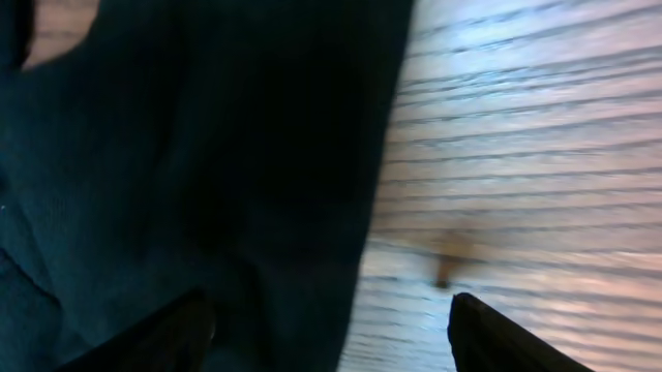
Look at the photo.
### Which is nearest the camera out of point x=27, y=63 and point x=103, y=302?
Point x=27, y=63 is nearer.

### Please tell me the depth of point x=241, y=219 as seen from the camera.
10.4 centimetres from the camera.

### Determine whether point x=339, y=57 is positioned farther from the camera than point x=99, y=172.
No

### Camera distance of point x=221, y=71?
It's about 9.2 centimetres away.

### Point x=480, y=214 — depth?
9.7 centimetres.

